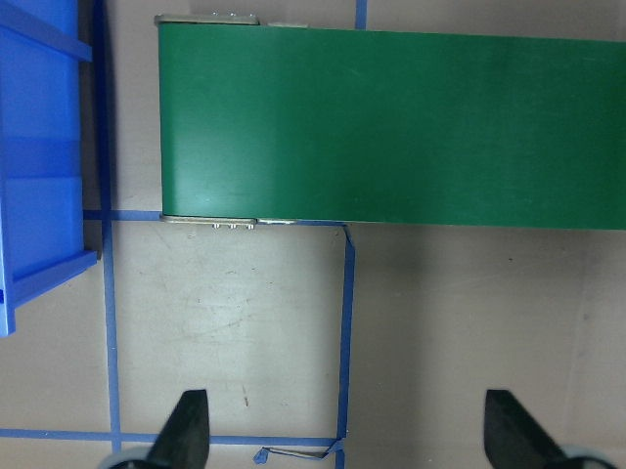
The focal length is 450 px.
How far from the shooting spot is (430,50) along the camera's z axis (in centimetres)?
35.5

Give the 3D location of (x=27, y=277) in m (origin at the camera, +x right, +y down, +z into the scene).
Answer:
(-0.218, 0.032, 0.342)

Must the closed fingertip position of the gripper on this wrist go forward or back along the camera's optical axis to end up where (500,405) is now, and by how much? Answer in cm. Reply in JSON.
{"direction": "back", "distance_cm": 2.6}

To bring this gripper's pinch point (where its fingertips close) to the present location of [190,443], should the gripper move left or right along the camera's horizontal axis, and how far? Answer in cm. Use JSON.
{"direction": "left", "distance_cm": 4.7}

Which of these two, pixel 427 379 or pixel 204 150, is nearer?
pixel 204 150

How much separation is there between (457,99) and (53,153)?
1.104 feet

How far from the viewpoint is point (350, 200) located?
373mm

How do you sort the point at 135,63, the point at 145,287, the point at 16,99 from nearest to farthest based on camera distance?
the point at 16,99
the point at 135,63
the point at 145,287

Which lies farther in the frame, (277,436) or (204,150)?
(277,436)

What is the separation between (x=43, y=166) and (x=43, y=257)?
0.07m

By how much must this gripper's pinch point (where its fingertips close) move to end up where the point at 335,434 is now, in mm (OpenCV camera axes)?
(9, 155, 325)

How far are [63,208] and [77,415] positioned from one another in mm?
230

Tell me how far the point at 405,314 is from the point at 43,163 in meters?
0.35

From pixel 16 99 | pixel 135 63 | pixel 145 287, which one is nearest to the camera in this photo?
pixel 16 99

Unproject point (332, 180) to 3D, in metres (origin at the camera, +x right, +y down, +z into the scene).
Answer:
(0.013, -0.046, 0.371)

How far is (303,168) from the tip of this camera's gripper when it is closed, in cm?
23.9

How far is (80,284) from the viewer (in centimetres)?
45.5

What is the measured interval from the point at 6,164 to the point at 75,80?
12.7 centimetres

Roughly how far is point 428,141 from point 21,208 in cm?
31.9

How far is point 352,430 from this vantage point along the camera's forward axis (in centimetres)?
48.5

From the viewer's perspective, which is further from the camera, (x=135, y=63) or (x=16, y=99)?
(x=135, y=63)

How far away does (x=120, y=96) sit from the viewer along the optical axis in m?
0.42

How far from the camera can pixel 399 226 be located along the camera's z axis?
448mm

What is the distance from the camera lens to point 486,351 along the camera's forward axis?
0.47m

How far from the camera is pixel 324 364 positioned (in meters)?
0.47

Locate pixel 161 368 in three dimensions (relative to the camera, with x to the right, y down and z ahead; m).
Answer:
(-0.160, 0.138, 0.471)

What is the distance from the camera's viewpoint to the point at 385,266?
0.46 meters
